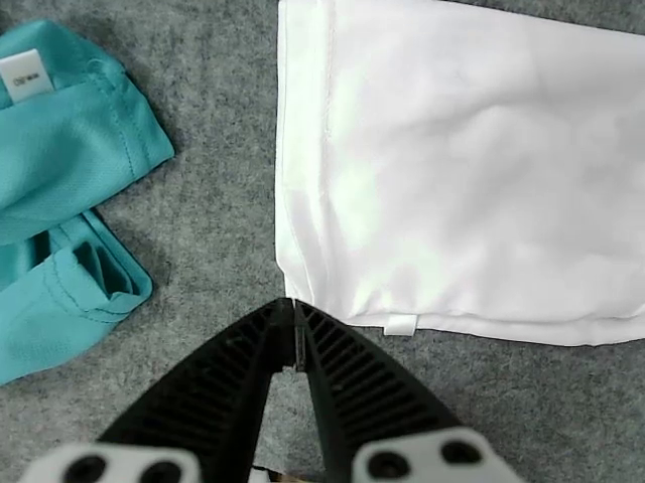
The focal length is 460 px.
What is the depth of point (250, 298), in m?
0.22
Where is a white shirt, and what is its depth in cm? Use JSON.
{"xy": [454, 171], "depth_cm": 20.4}
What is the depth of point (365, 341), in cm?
10.9
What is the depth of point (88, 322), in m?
0.20
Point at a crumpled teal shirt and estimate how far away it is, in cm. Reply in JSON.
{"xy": [71, 192], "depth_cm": 19.3}
